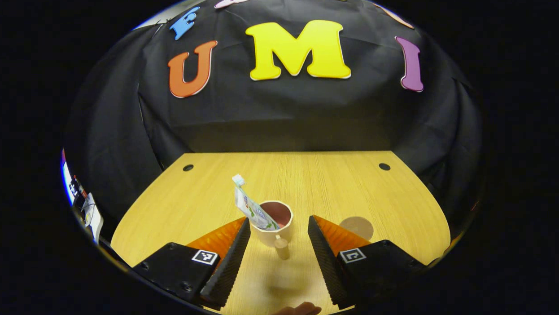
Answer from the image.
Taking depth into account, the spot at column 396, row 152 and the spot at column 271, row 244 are 65.7 cm apart.
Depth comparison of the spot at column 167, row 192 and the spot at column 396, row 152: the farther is the spot at column 396, row 152.
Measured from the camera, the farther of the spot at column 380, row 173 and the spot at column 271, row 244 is the spot at column 380, row 173.
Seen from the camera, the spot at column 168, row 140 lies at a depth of 57.6 cm.
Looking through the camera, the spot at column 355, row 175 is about 39.2 cm away.
